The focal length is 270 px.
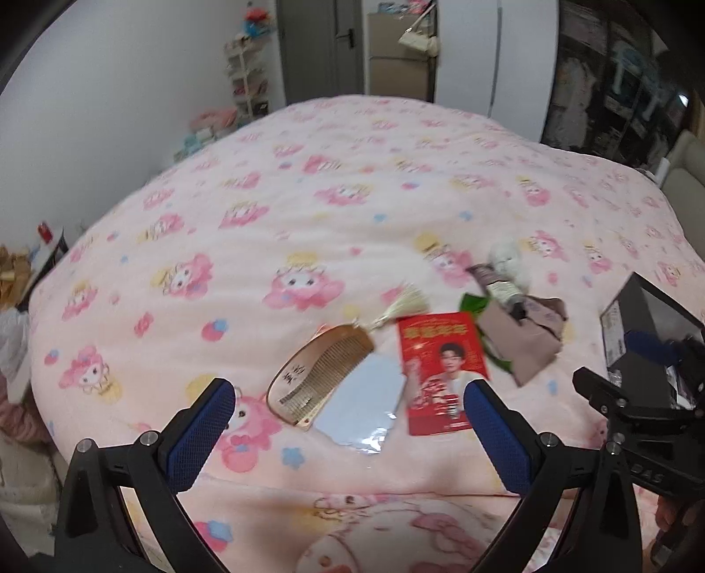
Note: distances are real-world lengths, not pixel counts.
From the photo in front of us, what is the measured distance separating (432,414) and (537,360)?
0.135 metres

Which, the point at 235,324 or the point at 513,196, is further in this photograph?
the point at 513,196

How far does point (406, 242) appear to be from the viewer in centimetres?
37.6

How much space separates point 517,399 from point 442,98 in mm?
1896

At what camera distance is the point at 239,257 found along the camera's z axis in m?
0.343

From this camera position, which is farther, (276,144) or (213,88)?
(213,88)

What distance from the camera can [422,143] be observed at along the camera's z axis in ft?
2.056

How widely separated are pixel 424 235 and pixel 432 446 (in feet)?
0.951

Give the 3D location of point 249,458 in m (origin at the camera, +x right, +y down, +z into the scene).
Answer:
(-0.085, 0.135, 0.195)

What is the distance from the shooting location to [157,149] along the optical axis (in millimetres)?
1353

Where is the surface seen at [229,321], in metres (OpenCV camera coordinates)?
(-0.130, 0.023, 0.277)

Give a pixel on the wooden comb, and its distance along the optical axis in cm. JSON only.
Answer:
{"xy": [315, 375], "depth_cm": 25.1}

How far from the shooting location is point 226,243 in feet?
1.190

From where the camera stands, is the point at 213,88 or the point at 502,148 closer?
the point at 502,148

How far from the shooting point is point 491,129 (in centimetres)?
73.9

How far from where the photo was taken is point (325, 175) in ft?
1.623

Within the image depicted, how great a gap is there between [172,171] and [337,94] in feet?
6.506

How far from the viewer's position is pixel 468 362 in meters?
0.257
